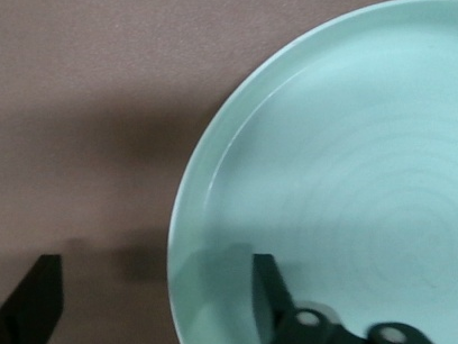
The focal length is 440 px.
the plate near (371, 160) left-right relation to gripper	right
